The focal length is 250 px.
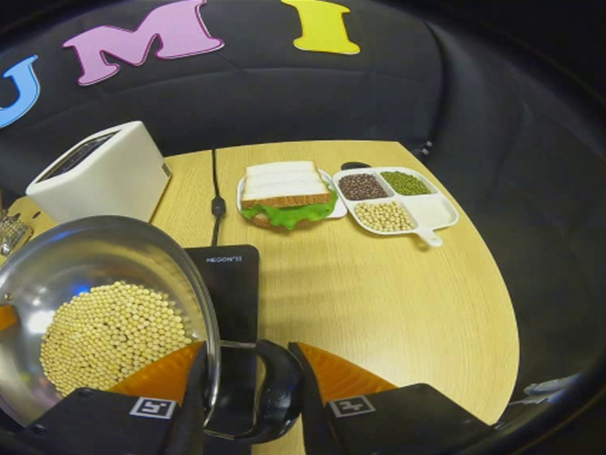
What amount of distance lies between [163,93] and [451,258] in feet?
2.202

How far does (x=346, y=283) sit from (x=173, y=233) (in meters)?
0.213

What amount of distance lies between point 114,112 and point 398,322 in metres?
0.755

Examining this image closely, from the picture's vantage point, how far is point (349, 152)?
0.433 metres

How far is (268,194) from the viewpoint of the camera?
0.878ft

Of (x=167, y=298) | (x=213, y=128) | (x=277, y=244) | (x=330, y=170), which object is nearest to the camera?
(x=167, y=298)

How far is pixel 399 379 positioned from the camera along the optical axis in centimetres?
16.0

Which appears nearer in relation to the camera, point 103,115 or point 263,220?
point 263,220

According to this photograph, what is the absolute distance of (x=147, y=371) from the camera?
74 millimetres

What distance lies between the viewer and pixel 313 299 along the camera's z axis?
0.216 m

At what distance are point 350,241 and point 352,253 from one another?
0.059 ft

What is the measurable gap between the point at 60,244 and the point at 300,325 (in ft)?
0.819

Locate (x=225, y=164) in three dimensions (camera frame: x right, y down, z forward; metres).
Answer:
(-0.124, -0.126, 0.386)

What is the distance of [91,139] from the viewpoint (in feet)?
0.764

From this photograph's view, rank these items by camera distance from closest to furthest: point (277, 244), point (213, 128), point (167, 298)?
point (167, 298)
point (277, 244)
point (213, 128)

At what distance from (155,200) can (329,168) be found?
271 millimetres

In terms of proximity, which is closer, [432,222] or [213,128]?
[432,222]

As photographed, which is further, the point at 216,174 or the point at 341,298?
the point at 216,174

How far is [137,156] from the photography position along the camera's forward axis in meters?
0.247

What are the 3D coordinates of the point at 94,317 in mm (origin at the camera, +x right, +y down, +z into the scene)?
(-185, 86, 141)

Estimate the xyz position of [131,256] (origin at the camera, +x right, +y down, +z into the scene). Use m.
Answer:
(-0.146, 0.024, 0.169)

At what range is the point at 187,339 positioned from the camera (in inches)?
5.83

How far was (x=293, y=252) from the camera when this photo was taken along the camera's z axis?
0.254m
